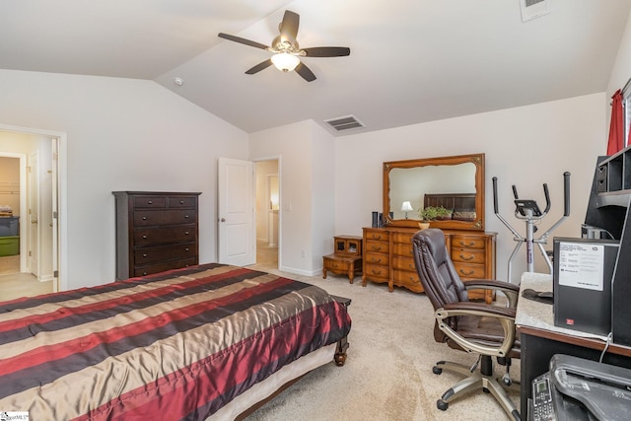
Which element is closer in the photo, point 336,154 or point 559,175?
point 559,175

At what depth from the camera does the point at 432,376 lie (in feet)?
7.04

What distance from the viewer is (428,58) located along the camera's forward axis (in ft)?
10.2

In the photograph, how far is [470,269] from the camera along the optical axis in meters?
3.67

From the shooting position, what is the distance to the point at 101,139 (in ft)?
13.1

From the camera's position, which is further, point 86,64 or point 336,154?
point 336,154

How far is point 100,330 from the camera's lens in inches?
55.7

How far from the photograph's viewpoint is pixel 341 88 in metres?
3.88

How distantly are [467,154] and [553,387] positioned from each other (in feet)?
12.4

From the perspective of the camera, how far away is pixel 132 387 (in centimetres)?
113

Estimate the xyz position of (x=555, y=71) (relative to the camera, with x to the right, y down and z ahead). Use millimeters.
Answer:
(2476, -1434, 3043)

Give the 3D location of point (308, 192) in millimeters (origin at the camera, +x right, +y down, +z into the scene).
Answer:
(-125, -299, 4977)

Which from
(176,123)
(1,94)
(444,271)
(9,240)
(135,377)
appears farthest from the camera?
(9,240)

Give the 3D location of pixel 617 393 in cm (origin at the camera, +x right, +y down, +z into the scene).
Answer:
(79, 48, 78)

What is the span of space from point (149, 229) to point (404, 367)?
3434mm

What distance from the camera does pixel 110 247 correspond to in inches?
162

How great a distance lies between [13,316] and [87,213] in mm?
2817

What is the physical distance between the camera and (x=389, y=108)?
13.8 feet

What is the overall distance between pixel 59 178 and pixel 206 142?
2120 mm

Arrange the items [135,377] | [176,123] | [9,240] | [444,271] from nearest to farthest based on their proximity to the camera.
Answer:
[135,377]
[444,271]
[176,123]
[9,240]

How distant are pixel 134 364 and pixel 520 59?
12.8ft

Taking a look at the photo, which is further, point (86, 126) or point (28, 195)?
point (28, 195)

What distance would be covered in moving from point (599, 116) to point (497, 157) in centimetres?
104
